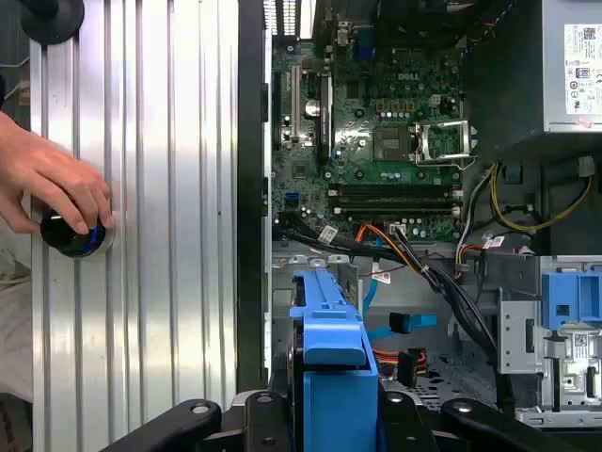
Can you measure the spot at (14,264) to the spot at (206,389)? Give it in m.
0.34

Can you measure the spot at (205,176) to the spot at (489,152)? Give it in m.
0.33

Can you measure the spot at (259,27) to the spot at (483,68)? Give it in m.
0.27

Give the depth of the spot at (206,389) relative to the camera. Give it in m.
0.47

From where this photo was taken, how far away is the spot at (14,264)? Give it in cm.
53

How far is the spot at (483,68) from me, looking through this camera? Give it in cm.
42

